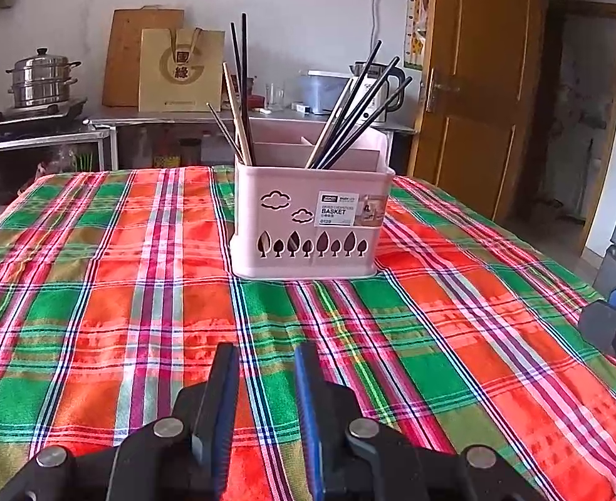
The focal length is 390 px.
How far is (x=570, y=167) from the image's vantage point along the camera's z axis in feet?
10.395

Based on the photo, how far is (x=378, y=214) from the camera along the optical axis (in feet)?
1.196

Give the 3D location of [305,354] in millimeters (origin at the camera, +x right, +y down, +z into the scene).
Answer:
(0, 30, 110)

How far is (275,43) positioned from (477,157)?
3.456 feet

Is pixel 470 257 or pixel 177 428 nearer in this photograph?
pixel 177 428

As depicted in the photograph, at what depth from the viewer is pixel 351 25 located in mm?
1588

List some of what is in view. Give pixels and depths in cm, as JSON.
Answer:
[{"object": "woven plaid tablecloth", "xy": [125, 317], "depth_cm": 27.8}, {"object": "polished steel pot", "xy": [42, 83], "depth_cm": 103.5}, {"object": "varnished wooden door", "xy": [474, 34], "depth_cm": 134.3}, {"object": "matt paper bag", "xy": [181, 71], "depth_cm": 123.8}, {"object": "bare wooden board", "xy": [130, 59], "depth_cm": 133.0}, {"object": "chopsticks", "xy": [356, 116], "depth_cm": 31.3}]

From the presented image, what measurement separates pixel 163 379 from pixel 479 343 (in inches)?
10.07

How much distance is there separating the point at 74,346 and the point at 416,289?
314 millimetres

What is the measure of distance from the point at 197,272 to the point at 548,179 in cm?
374.3

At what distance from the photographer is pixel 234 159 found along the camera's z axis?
1.563 m

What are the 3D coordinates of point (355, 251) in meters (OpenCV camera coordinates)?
(0.047, 0.001, 0.380)

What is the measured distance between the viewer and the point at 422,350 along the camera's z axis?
0.964ft

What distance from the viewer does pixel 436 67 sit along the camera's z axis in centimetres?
134.4

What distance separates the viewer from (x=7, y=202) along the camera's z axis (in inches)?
42.11

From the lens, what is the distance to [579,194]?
332.0 centimetres

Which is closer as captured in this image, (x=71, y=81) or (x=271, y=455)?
(x=271, y=455)

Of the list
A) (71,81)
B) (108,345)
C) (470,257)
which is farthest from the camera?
(71,81)
